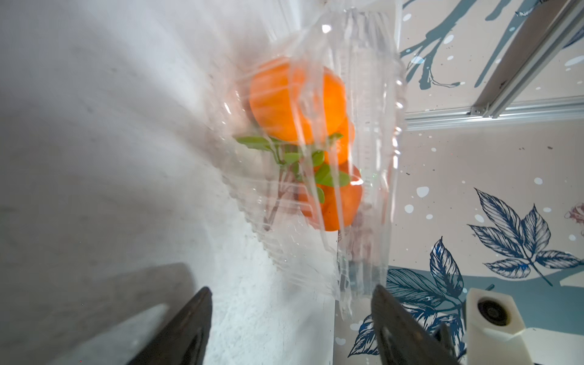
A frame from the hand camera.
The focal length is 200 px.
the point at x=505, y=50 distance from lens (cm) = 44.9
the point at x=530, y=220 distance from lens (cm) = 48.4
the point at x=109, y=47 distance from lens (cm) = 6.5
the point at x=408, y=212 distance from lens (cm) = 58.8
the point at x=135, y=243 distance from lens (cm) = 7.3
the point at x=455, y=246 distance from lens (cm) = 52.1
